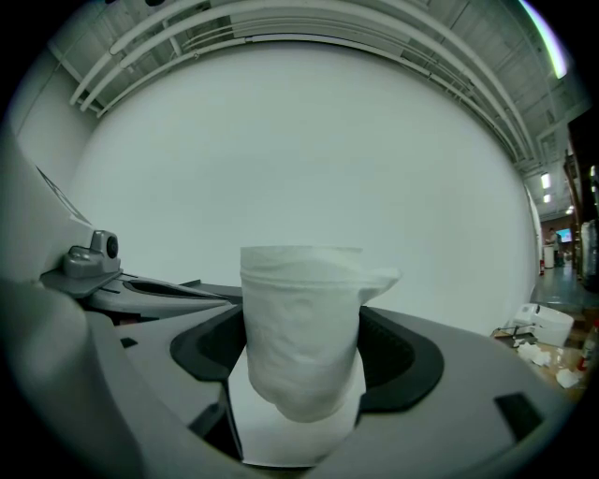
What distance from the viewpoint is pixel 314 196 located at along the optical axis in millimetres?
343

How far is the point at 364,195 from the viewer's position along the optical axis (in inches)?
13.81

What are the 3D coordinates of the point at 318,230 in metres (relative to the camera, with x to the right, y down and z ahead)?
(0.043, -0.017, 0.331)

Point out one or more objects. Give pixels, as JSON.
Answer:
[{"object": "roll", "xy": [302, 341]}]

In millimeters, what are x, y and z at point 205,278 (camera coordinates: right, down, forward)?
(-232, 99, 299)

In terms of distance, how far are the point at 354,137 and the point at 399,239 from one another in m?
0.343

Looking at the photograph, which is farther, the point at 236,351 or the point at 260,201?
the point at 260,201

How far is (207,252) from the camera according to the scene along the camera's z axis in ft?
1.011

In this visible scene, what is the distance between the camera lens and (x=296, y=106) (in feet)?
1.280

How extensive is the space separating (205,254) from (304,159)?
0.358 metres

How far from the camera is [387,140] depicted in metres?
0.389

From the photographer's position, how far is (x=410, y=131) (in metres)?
0.411

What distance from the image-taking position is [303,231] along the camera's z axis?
329 millimetres

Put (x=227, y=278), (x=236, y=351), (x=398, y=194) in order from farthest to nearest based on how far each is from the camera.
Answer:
(x=398, y=194)
(x=227, y=278)
(x=236, y=351)

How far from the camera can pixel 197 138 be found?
351 millimetres

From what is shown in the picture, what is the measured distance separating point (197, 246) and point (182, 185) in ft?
0.640

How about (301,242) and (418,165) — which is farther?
(418,165)

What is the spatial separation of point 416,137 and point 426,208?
325mm
